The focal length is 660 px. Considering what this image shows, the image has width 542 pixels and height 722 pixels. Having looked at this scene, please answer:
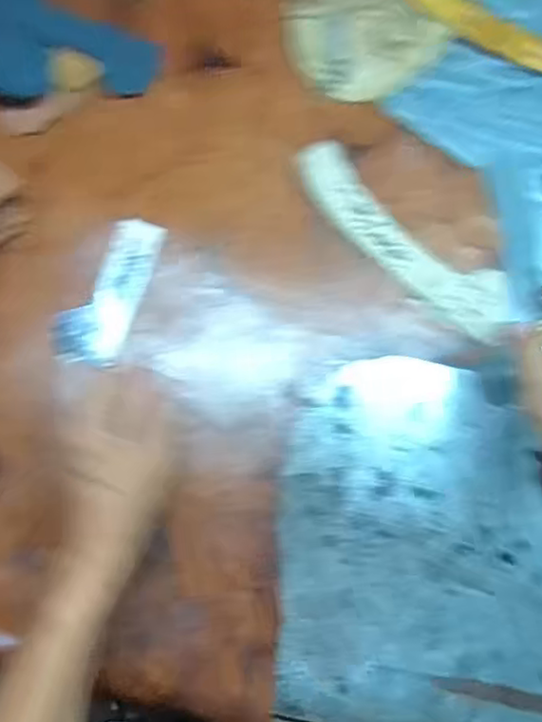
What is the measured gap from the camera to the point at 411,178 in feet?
1.869

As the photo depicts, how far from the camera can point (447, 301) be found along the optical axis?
1.816 ft

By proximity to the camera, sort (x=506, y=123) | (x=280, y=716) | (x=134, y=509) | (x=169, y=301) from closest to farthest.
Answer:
1. (x=134, y=509)
2. (x=280, y=716)
3. (x=169, y=301)
4. (x=506, y=123)

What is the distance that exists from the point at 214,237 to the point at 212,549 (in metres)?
0.251

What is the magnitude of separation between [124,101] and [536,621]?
0.523 metres

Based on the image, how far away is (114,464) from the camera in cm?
40.9

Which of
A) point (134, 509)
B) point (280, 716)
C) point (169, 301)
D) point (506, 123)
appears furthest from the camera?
point (506, 123)

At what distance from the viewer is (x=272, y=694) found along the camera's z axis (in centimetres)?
46.8

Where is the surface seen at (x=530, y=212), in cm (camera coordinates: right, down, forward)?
(20.2, -11.5, 57.9)

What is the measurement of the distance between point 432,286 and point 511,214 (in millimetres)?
88

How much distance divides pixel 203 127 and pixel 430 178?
0.188 meters

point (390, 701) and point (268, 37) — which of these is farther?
point (268, 37)

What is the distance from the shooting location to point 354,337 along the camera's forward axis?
53.9 cm

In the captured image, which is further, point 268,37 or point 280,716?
point 268,37

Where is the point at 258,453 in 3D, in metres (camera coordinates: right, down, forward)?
(-0.011, 0.075, 0.515)

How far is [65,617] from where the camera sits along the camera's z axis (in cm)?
37.1

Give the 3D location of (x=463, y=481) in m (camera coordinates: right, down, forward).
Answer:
(0.144, 0.095, 0.523)

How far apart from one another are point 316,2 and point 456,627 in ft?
1.646

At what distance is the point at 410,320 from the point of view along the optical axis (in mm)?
548

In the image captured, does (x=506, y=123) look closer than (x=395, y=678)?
No

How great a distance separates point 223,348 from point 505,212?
0.252m

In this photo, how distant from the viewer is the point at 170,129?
563 millimetres

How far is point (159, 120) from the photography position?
1.850 ft
